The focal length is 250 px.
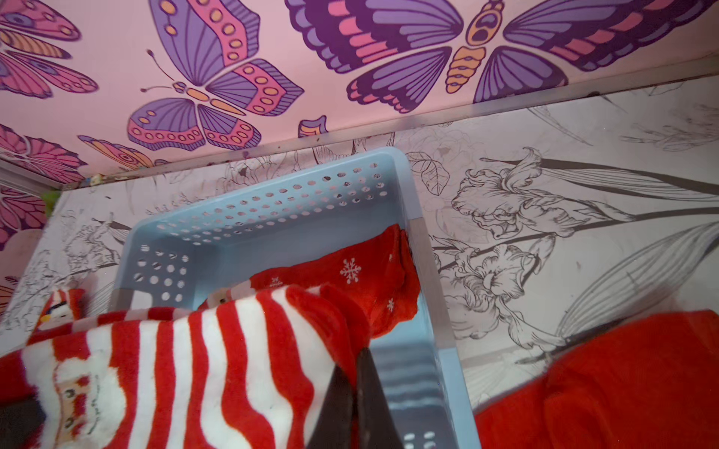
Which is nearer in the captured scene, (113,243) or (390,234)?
(390,234)

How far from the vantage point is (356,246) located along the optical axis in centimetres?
26.6

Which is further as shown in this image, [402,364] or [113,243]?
[113,243]

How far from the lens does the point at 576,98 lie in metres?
0.273

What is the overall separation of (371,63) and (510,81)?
0.532 feet

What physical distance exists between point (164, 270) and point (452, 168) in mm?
334

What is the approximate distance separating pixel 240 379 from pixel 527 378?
0.213 metres

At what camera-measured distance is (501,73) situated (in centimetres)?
28.4

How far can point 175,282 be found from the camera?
288mm

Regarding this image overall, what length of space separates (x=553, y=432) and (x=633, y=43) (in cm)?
34.3

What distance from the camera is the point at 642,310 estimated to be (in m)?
0.195

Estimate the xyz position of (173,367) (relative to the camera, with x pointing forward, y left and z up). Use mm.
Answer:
(142, 101, -77)

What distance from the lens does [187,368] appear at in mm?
140

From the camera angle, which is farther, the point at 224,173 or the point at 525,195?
the point at 224,173

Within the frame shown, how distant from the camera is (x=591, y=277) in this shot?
210 mm

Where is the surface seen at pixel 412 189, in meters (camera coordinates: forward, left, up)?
(0.191, -0.045, 0.022)

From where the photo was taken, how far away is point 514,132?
27.3cm

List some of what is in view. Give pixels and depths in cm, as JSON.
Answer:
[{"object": "basket", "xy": [272, 202], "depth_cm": 25.9}, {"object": "plain red sock", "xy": [603, 380], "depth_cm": 18.2}, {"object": "striped sock", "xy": [214, 369], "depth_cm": 13.4}, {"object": "red snowflake sock", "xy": [351, 272], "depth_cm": 25.6}]
